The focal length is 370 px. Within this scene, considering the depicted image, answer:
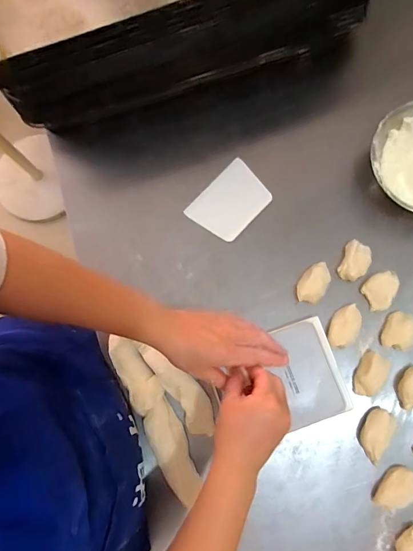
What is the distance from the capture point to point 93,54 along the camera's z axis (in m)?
0.53

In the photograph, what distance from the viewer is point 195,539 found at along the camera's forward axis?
340mm

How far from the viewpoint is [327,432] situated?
53.8 centimetres

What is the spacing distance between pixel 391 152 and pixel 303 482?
1.771 ft

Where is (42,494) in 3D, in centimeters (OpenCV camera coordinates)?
(-10.0, 13.5, 22.2)

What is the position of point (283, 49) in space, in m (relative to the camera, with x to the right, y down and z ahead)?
(0.131, -0.373, 0.644)

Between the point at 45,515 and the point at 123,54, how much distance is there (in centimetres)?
55.0

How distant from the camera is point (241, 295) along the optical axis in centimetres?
58.3

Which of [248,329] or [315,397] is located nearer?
[248,329]

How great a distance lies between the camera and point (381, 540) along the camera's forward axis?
0.49 metres

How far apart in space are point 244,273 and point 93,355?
0.26 metres

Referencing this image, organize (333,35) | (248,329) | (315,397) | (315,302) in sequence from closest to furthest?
(248,329) < (315,397) < (315,302) < (333,35)

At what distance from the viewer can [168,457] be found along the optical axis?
517 mm

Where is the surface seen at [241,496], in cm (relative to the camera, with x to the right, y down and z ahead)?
(3.6, 22.7, 36.1)

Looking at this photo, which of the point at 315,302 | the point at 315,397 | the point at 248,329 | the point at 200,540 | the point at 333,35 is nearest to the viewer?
the point at 200,540

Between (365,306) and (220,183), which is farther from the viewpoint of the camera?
(220,183)

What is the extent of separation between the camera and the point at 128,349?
56.2 cm

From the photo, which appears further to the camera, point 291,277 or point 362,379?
point 291,277

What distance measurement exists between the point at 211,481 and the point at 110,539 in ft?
0.41

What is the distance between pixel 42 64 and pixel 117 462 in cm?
50.9

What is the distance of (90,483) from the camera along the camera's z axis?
13.79 inches

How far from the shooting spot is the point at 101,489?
36.7 centimetres

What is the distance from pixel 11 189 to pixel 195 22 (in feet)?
4.08
